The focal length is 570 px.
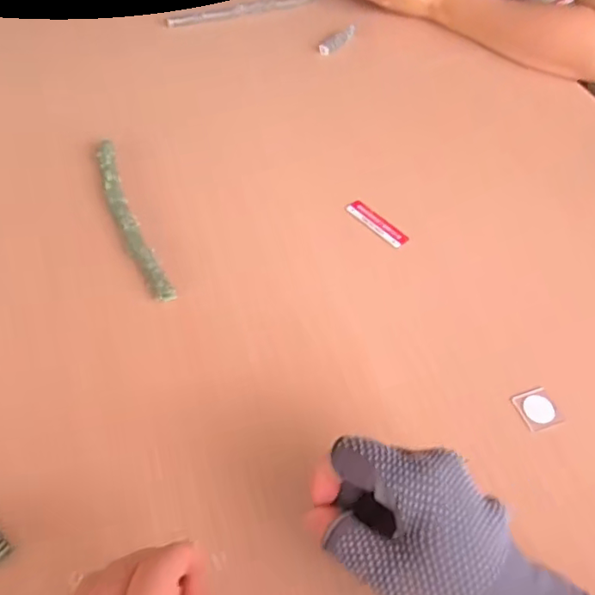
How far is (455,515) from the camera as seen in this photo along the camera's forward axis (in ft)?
0.91

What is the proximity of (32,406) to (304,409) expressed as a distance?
0.663 ft

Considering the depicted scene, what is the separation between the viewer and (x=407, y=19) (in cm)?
77.5

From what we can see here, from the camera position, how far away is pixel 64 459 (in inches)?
15.62

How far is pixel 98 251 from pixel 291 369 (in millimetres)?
210

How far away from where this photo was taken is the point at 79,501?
378mm

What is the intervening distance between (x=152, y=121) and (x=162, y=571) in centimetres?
50.9

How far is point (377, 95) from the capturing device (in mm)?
699

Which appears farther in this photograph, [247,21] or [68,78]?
[247,21]

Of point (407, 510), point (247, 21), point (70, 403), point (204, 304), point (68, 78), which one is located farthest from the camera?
point (247, 21)

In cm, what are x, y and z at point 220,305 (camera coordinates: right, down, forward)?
(-6.6, 0.7, 48.8)

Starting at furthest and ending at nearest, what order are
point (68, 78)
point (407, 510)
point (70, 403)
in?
1. point (68, 78)
2. point (70, 403)
3. point (407, 510)

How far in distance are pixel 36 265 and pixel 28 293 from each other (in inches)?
1.19

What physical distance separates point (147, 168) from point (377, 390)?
0.33m

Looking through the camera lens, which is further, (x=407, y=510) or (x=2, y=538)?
(x=2, y=538)

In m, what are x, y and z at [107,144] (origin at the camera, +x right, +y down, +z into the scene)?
(-0.194, -0.157, 0.583)

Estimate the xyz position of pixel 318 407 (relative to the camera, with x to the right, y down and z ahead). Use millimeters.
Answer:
(16, 82, 426)

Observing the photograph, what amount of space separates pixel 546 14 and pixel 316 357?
1.807 ft

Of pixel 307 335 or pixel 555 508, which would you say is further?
pixel 307 335

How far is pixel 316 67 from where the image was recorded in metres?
0.72

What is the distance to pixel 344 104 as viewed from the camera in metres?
0.68

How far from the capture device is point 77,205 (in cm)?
54.4

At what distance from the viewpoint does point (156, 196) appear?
558 millimetres
